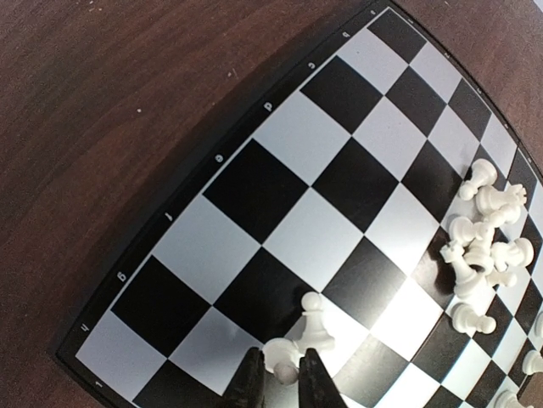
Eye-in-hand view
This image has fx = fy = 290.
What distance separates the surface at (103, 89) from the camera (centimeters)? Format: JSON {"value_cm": 12.3}
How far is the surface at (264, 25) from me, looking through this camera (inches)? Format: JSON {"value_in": 5.5}
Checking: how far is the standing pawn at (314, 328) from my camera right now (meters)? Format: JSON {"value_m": 0.106}
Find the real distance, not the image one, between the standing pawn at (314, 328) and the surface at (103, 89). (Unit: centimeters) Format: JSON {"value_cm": 15.5}
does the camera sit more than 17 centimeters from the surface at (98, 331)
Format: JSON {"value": false}
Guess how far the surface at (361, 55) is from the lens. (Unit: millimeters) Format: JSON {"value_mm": 130}
